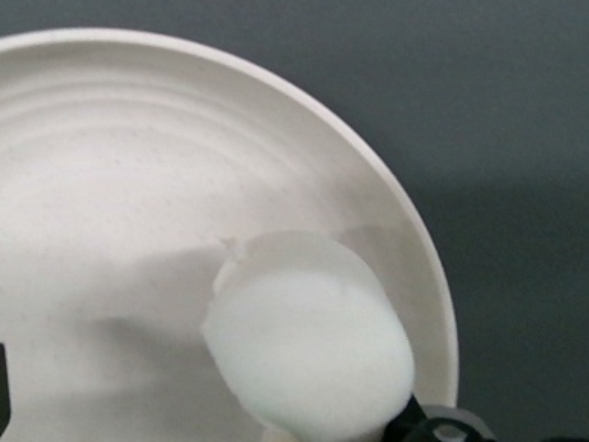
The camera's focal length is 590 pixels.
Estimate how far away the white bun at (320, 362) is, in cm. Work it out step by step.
Actual span: about 3.7 cm
Edge pixels: (235, 393), (405, 332)
Span in the image = sqrt((405 - 235)^2 + (393 - 332)^2) = 181 px
Depth = focal length * actual span / span in the image = 590 * 3.7 / 181 = 12.1 cm
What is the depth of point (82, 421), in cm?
19.1
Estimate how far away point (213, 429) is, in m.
0.19
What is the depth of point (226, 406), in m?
0.19
